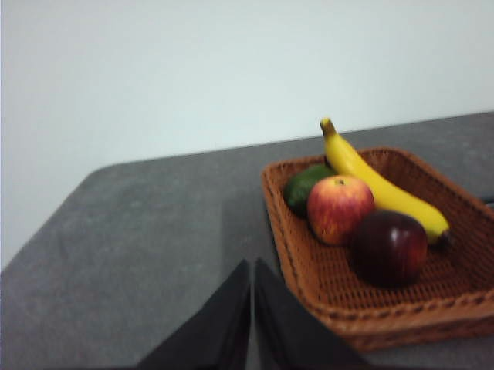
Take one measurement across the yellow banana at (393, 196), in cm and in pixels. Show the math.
True size ≈ 17.8 cm
Edges: (324, 138), (441, 237)
Size in pixels = sqrt((441 - 324)^2 + (237 - 138)^2) = 153 px
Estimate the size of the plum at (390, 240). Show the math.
True size ≈ 6.5 cm
Edges: (377, 285), (399, 213)
Size in pixels = sqrt((399 - 377)^2 + (285 - 213)^2) = 75 px
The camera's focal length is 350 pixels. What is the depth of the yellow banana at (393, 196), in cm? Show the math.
Depth = focal length * true size / size in pixels = 350 * 17.8 / 153 = 40.7 cm
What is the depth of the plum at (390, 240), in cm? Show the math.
Depth = focal length * true size / size in pixels = 350 * 6.5 / 75 = 30.3 cm
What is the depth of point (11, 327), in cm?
33.2
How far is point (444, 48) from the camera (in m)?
0.710
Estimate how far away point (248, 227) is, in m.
0.449
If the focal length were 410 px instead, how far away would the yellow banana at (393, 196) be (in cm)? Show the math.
Depth = focal length * true size / size in pixels = 410 * 17.8 / 153 = 47.7 cm
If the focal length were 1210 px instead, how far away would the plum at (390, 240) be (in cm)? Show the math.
Depth = focal length * true size / size in pixels = 1210 * 6.5 / 75 = 104.9 cm
